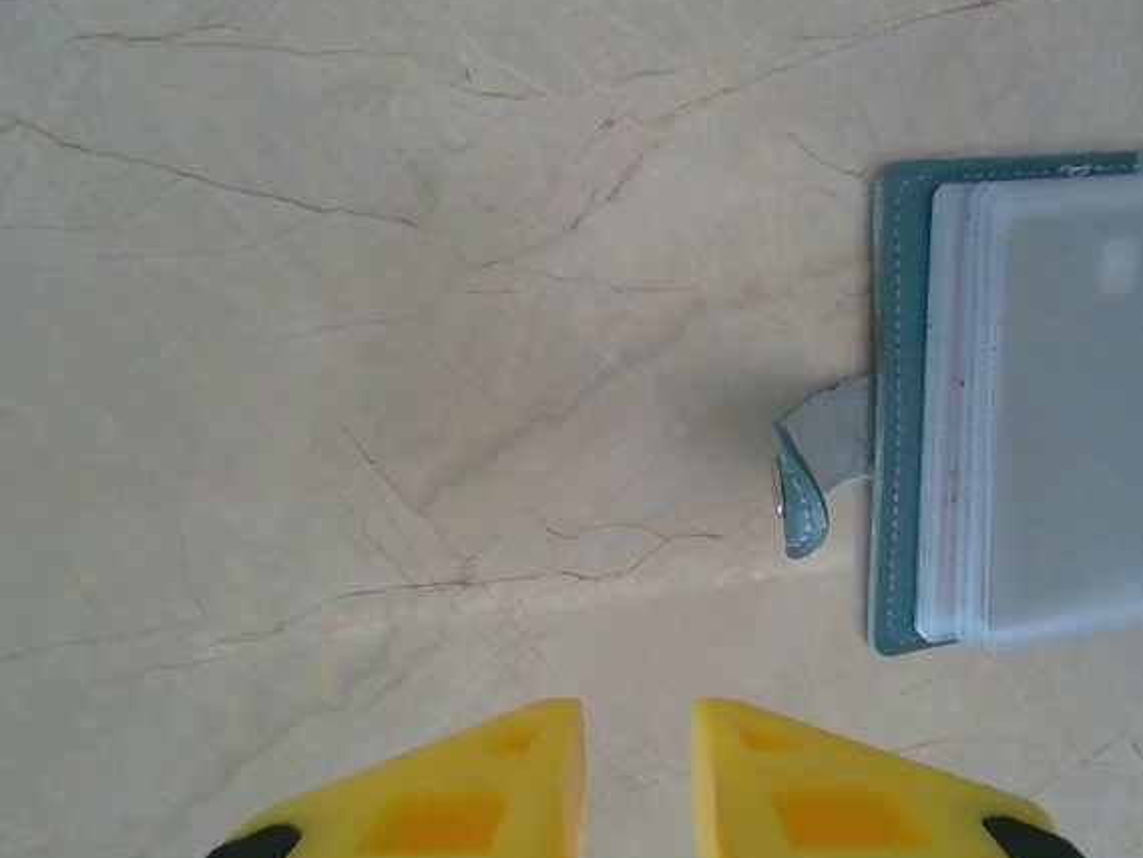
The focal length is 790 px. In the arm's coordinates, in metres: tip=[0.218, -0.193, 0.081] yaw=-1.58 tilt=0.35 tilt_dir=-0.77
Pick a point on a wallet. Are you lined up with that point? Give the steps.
Wallet: at (1065, 429)
Going straight down, the gripper lands at: (552, 555)
Offset right in the image ≈ 0.106 m
Offset up in the image ≈ 0.022 m
Image right, in the arm's axes = (cos(yaw), sin(yaw)) = (cos(-1.58), sin(-1.58)) = (-0.009, -1.000)
Image up, in the arm's axes = (-sin(yaw), cos(yaw)) = (1.000, -0.009)
Move = offset right × image right + offset up × image up = 0.106 × (-0.009, -1.000) + 0.022 × (1.000, -0.009) = (0.021, -0.106) m
Target = tip + move = (0.218, -0.193) + (0.021, -0.106) = (0.239, -0.299) m
Length of the move = √(0.021² + (-0.106)²) = 0.108 m
Lined up (within 0.02 m)? 0.108 ≥ 0.02, so no
